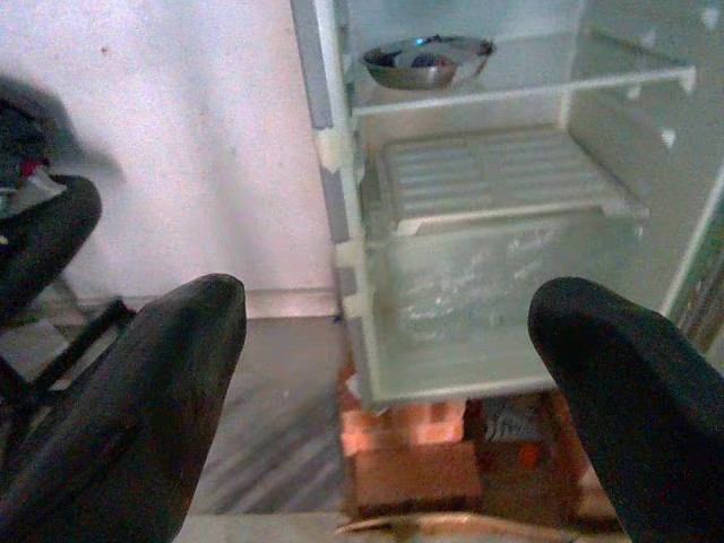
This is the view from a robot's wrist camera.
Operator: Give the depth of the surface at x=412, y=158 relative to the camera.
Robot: The depth is 70.8 centimeters.
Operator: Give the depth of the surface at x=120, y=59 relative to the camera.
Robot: The depth is 80.5 centimeters.
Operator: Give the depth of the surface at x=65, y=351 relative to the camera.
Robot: The depth is 102.6 centimeters.
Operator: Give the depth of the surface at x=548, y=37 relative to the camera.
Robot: The depth is 66.7 centimeters.
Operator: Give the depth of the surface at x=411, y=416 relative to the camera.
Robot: The depth is 74.6 centimeters.
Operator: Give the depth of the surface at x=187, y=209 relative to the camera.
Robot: The depth is 98.6 centimeters.
